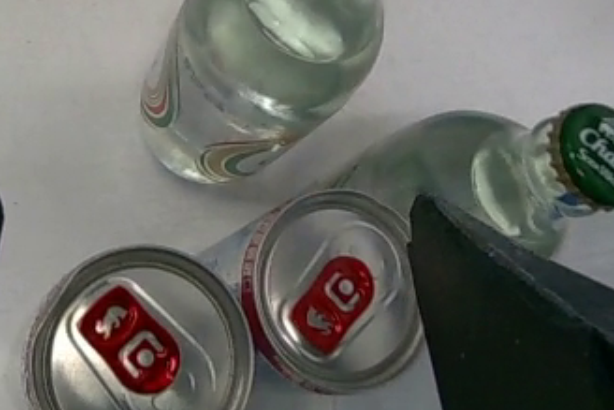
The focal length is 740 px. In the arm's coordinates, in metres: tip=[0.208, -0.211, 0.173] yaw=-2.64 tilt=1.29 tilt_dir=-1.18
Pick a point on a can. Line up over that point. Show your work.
Can: pixel (141, 351)
Where the gripper would land: (164, 238)
Gap right in the picture ≈ -0.004 m
Gap up in the picture ≈ -0.026 m
Picture right, in the arm's axes = (cos(yaw), sin(yaw)) = (cos(-2.64), sin(-2.64)) = (-0.877, -0.481)
Picture up, in the arm's axes = (-sin(yaw), cos(yaw)) = (0.481, -0.877)
Move = gap right · picture right + gap up · picture up = -0.004 · (-0.877, -0.481) + (-0.026) · (0.481, -0.877) = (-0.009, 0.025) m
Target = tip + move = (0.208, -0.211) + (-0.009, 0.025) = (0.199, -0.186) m
Distance to move = √((-0.009)² + 0.025²) = 0.027 m
Lined up before the move (within 0.02 m)? 0.027 ≥ 0.02, so no
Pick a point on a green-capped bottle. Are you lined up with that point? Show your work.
Green-capped bottle: pixel (277, 30)
Where the gripper would land: (164, 238)
Gap right in the picture ≈ 0.032 m
Gap up in the picture ≈ 0.065 m
Picture right, in the arm's axes = (cos(yaw), sin(yaw)) = (cos(-2.64), sin(-2.64)) = (-0.877, -0.481)
Picture up, in the arm's axes = (-sin(yaw), cos(yaw)) = (0.481, -0.877)
Move = gap right · picture right + gap up · picture up = 0.032 · (-0.877, -0.481) + 0.065 · (0.481, -0.877) = (0.003, -0.072) m
Target = tip + move = (0.208, -0.211) + (0.003, -0.072) = (0.211, -0.283) m
Distance to move = √(0.003² + (-0.072)²) = 0.072 m
Lined up (within 0.02 m)? 0.072 ≥ 0.02, so no
